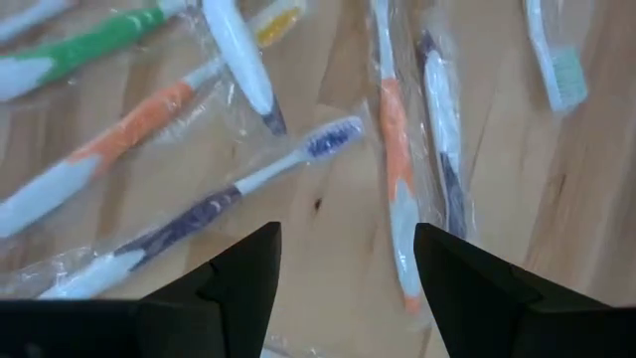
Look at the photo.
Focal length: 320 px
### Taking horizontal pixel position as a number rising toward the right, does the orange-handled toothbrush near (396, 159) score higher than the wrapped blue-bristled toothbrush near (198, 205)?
Yes

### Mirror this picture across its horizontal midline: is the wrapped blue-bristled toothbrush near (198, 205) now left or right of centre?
Left

